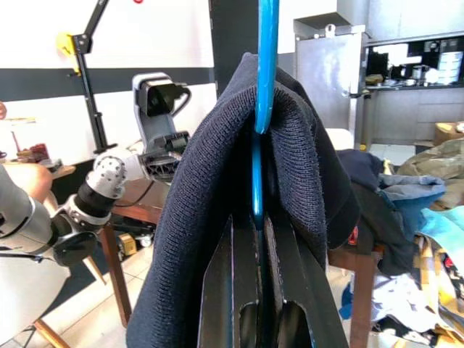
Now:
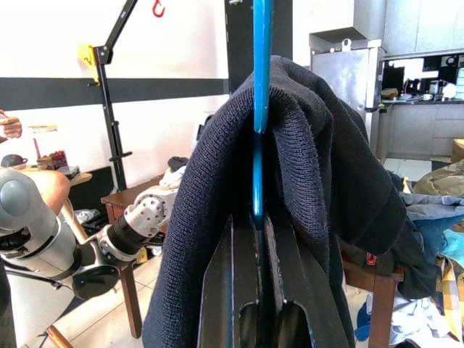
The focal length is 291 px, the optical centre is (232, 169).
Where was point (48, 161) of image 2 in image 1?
[28, 154]
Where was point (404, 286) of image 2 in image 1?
[383, 264]
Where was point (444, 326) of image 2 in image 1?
[421, 300]
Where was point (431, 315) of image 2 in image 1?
[410, 291]
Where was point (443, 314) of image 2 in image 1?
[421, 289]
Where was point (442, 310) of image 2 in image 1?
[420, 285]
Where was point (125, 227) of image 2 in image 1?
moved
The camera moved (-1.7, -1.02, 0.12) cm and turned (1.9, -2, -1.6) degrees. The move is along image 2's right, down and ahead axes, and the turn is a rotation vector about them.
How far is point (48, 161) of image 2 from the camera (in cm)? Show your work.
Same point in image 1: (28, 154)
Lens distortion: small
Without the rotation = (28, 154) rotated by (-1.9, 2, 1.6) degrees = (43, 158)
Shift in x = 43 - 48 = -5 px, too small to triangulate
Estimated depth: about 114.8 cm
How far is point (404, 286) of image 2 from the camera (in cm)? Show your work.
Same point in image 1: (383, 264)
Lens distortion: small
Without the rotation = (383, 264) rotated by (-1.9, 2, 1.6) degrees = (395, 281)
Shift in x = 395 - 404 = -9 px, too small to triangulate
Estimated depth: about 62.7 cm
